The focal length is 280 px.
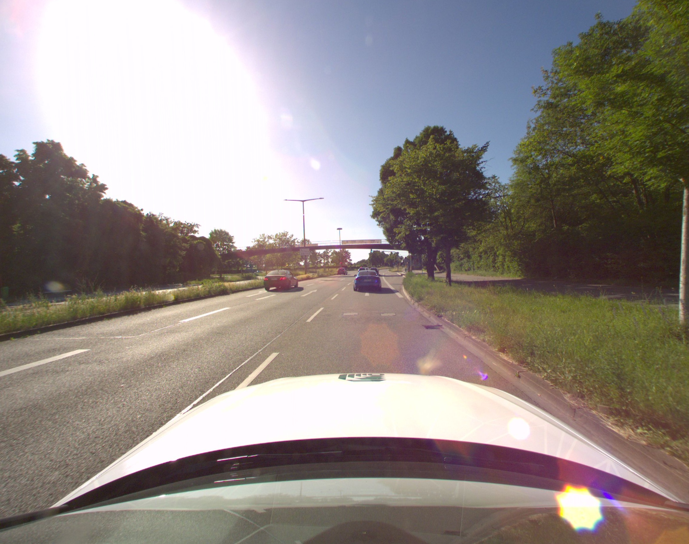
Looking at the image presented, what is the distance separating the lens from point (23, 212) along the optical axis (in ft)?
83.8

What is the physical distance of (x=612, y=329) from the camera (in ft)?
16.1

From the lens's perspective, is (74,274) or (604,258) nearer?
(604,258)

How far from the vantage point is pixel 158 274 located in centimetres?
3927

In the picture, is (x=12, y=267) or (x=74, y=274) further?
(x=74, y=274)

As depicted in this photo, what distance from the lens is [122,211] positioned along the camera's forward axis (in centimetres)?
3263

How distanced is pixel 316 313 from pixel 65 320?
7136 mm

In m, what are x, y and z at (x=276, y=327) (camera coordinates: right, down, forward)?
(-1.79, 1.46, 7.62)

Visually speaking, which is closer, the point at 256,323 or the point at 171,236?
the point at 256,323

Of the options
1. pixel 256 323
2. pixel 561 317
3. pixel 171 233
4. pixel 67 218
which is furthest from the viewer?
pixel 171 233

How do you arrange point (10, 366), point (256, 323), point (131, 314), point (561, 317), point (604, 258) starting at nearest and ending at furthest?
point (10, 366)
point (561, 317)
point (256, 323)
point (131, 314)
point (604, 258)

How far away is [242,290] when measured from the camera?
20.8m

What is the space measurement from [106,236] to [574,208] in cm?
4454

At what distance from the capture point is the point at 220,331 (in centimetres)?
743

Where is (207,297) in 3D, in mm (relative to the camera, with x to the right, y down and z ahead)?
(-7532, 1402, 15941)

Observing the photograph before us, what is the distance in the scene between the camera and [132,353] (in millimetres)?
5597

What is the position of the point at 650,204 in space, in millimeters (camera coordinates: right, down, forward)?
(15573, -3392, 13480)

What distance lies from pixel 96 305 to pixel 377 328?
924cm

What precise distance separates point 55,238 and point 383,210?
29210 millimetres

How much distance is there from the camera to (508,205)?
26934 mm

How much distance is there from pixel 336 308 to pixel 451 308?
4.50 metres

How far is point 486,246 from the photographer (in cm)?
2963

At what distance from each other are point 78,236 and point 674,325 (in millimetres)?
38879
